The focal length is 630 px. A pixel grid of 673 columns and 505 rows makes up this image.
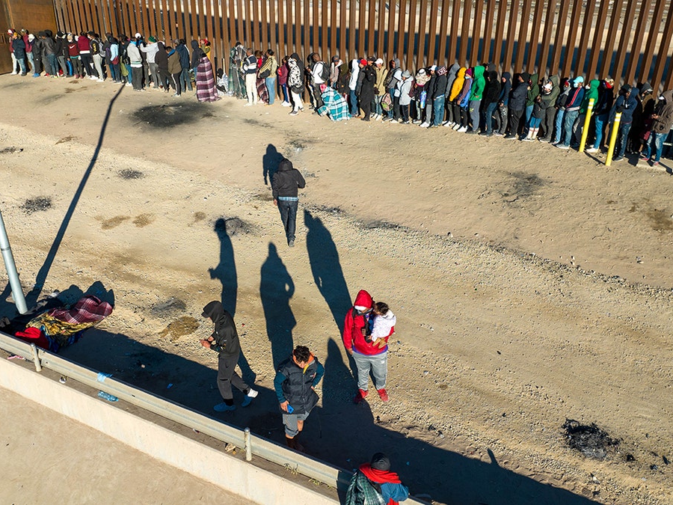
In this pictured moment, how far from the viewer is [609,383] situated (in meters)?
7.88

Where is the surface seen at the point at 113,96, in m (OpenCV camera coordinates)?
(-6.42, -4.49, 17.80)

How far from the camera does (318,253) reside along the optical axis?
412 inches

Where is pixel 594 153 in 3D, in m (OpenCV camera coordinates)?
(5.26, -2.02, 13.19)

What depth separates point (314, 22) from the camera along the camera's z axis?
53.9 ft

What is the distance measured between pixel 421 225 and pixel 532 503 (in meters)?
5.69

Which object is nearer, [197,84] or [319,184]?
[319,184]

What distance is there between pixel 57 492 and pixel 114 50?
47.3 feet

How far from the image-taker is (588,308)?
915 centimetres

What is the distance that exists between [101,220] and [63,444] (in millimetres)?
5128

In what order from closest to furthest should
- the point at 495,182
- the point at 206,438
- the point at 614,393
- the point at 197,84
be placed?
the point at 206,438 → the point at 614,393 → the point at 495,182 → the point at 197,84

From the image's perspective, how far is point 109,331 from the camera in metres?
8.70

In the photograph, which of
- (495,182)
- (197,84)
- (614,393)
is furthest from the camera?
(197,84)

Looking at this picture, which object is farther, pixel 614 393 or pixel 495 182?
pixel 495 182

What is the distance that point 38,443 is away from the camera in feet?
24.4

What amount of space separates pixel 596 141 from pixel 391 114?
187 inches

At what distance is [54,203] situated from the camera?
39.4ft

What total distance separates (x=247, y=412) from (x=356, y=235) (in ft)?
14.5

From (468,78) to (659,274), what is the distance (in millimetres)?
6089

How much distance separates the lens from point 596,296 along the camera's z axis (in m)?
9.36

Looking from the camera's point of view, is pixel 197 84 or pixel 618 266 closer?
pixel 618 266

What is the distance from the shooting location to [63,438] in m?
7.39

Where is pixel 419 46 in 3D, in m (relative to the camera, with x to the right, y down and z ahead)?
(1.95, -4.86, 14.97)
